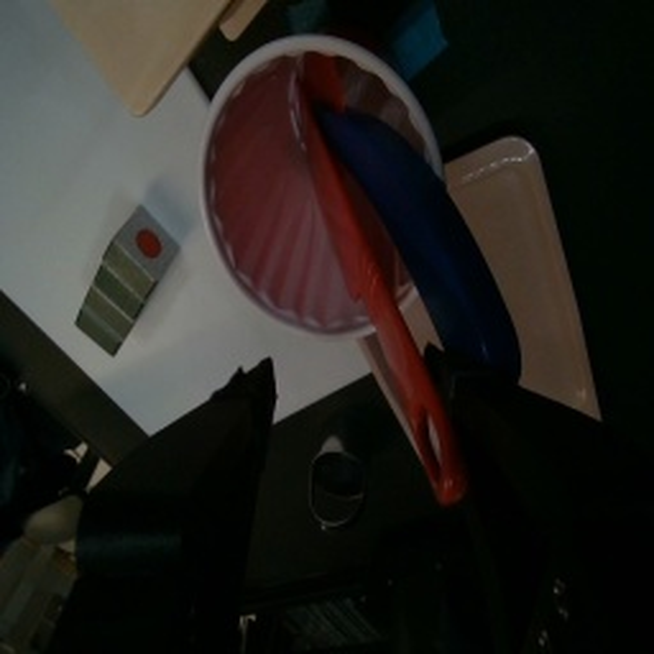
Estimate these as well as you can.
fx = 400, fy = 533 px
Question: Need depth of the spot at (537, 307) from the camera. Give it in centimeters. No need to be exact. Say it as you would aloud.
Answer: twenty-eight centimetres

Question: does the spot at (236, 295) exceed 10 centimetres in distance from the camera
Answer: yep

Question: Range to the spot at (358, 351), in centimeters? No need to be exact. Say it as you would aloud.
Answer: thirty-four centimetres

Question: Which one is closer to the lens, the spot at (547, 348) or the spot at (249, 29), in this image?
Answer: the spot at (249, 29)

